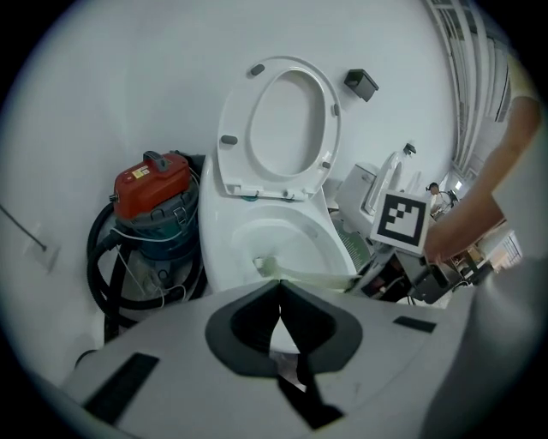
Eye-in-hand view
Point (330, 306) and the white toilet bowl at (295, 245) are 41.5 centimetres apart.
In this image, the depth of point (281, 223) is roughly 46.2 centimetres.
The white toilet bowl at (295, 245) is at a depth of 47.2 centimetres.
